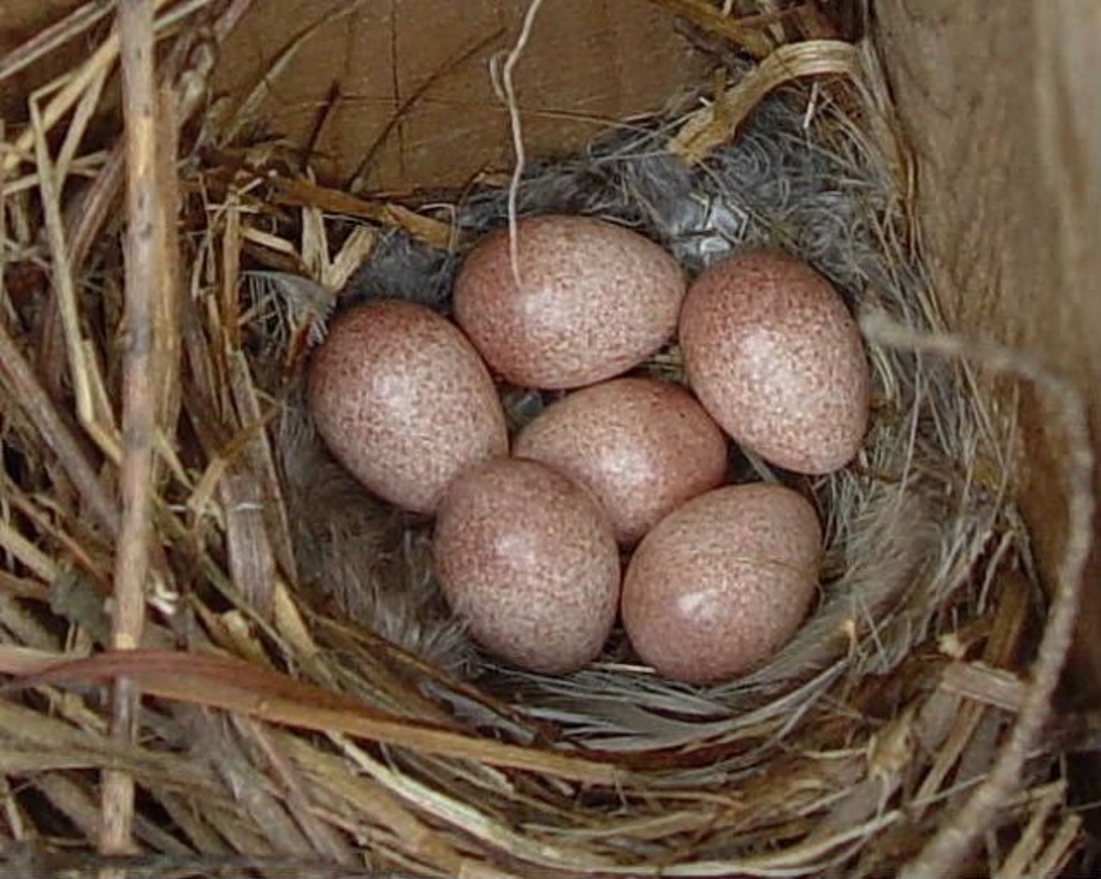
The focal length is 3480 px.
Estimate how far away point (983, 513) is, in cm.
23.3
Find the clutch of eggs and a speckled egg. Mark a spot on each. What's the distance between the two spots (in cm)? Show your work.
Clutch of eggs: pixel (608, 442), depth ≈ 25.0 cm
Speckled egg: pixel (568, 301), depth ≈ 25.1 cm
Offset in the image plane ≈ 1.1 cm
Depth offset = 25.1 − 25.0 = 0.1 cm
Straight-line distance = √(offset in the image plane² + depth offset²) = √(1.1² + 0.1²) = 1.1 cm
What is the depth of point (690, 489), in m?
0.25
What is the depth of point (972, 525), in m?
0.23
